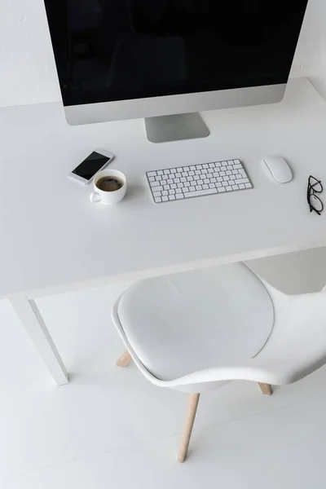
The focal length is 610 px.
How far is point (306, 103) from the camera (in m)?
1.917
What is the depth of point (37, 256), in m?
1.514
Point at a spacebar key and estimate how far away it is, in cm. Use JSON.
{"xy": [200, 192], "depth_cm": 164.1}
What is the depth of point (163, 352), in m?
1.636
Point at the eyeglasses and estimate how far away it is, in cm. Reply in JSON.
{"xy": [313, 195], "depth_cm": 165.4}
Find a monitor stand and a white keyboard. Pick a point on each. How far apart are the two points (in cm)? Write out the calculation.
Monitor stand: at (175, 128), depth: about 181.0 cm
White keyboard: at (197, 180), depth: about 166.4 cm
Difference in the image plane: about 17.8 cm
Depth difference = 181.0 - 166.4 = 14.6 cm
Distance = sqrt(difference in the image plane^2 + depth difference^2) = sqrt(17.8^2 + 14.6^2) = 23.0 cm
